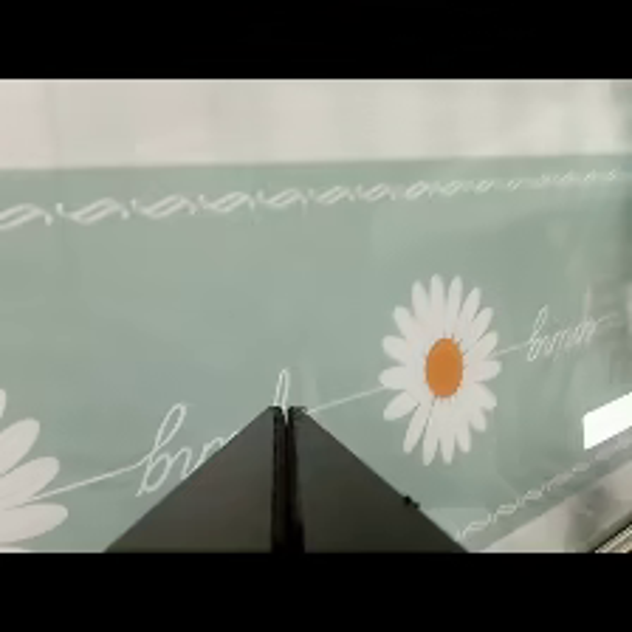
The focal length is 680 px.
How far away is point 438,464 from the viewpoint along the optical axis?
0.440 meters

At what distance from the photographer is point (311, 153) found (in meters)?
0.372

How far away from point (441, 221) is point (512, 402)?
14.6cm

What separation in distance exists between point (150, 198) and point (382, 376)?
0.575 ft

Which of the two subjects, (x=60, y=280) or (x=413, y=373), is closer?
(x=60, y=280)

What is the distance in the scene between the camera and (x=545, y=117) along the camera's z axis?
0.508 m

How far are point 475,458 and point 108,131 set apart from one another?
1.036 feet

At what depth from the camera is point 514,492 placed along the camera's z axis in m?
0.491

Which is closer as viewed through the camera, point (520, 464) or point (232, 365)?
point (232, 365)

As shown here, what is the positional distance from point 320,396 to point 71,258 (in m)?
0.155

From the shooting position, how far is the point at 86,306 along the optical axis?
296 mm

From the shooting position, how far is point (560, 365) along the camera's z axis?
1.722 feet

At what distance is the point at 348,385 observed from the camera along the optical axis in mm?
390

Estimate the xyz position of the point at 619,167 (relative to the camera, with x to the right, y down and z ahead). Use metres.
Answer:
(0.275, -0.135, 0.575)

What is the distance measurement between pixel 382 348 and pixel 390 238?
0.067 metres

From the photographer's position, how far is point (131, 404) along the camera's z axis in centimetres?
30.9

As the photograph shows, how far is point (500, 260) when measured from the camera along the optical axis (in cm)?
47.6

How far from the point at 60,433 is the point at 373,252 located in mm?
205

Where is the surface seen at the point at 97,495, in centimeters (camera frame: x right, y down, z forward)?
(-8.7, 7.4, 29.9)

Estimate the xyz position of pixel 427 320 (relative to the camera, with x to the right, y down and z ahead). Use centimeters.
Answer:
(8.4, -0.4, 43.0)

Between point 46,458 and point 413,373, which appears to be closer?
point 46,458
